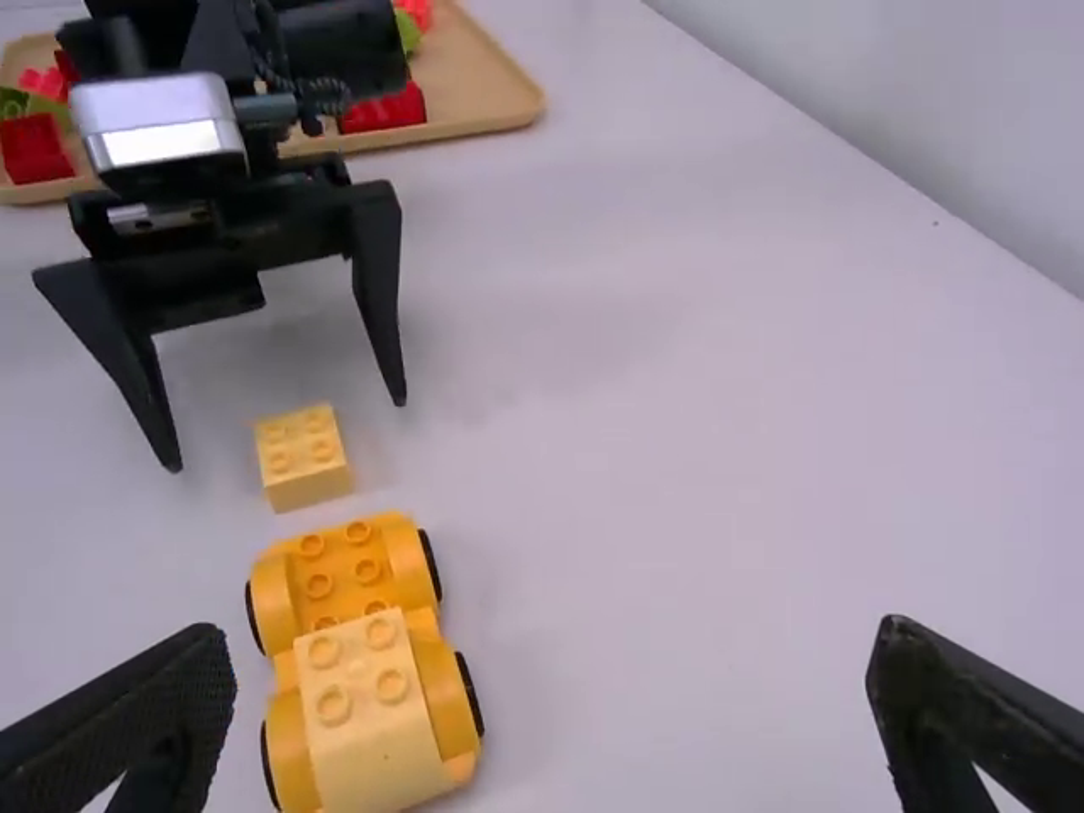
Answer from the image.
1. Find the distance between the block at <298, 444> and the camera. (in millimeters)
~263mm.
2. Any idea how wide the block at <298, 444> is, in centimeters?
~3.1cm.
